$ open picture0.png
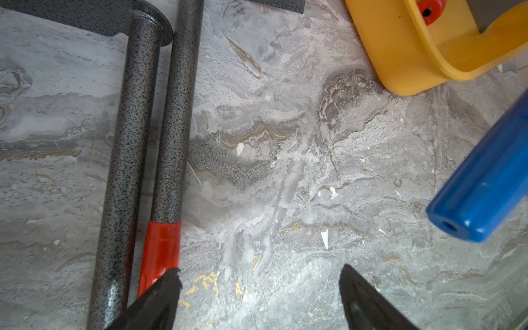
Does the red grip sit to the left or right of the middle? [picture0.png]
left
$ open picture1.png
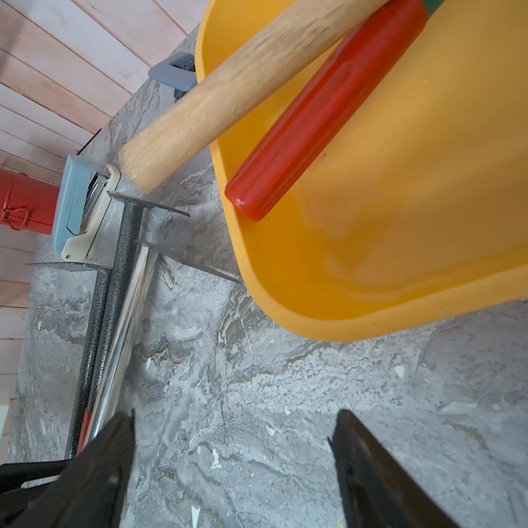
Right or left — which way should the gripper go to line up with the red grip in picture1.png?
right
